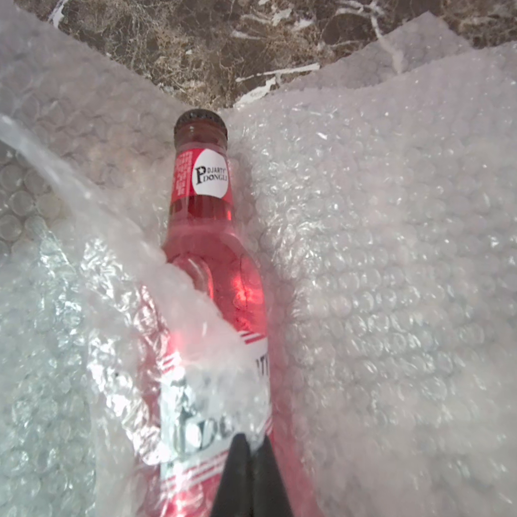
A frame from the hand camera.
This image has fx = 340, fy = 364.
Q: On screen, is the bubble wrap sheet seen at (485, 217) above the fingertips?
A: Yes
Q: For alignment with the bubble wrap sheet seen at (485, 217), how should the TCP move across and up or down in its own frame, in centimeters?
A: 11.8 centimeters right, 3.1 centimeters up
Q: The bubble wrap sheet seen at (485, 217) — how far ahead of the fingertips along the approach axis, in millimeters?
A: Roughly 98 millimeters
